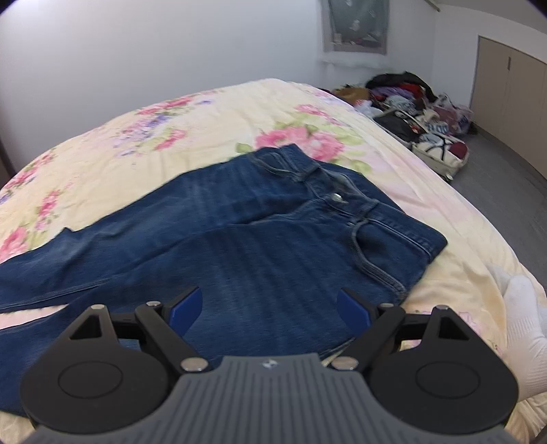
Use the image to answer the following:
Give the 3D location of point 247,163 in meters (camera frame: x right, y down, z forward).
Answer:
(-0.048, -0.138, 0.523)

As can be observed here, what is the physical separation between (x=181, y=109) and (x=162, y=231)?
753mm

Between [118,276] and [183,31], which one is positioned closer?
[118,276]

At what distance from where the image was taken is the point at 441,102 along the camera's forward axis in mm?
2123

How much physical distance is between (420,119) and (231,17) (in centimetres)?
192.3

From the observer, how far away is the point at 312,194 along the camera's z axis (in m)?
0.454

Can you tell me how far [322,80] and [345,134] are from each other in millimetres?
2177

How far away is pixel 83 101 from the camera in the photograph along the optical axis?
1.553m

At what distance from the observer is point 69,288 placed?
341 millimetres

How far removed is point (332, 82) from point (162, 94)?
1.707m

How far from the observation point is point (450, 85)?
226.9 centimetres

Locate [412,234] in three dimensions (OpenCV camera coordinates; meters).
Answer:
(0.196, 0.008, 0.313)

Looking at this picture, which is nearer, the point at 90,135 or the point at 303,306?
the point at 303,306

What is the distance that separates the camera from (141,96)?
1.758 metres

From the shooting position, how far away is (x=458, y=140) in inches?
68.33

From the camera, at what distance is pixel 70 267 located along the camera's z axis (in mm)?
373

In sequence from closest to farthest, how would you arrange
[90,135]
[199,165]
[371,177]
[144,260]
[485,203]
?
[144,260]
[371,177]
[199,165]
[90,135]
[485,203]

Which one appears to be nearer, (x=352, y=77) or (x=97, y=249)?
(x=97, y=249)

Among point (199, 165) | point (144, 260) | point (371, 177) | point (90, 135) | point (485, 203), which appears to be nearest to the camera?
point (144, 260)

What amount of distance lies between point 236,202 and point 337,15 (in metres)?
2.648

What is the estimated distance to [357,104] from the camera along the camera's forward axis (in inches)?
78.74

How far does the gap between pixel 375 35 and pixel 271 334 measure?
3.113m

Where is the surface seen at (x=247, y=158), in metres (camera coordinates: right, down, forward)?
(-0.048, -0.153, 0.538)
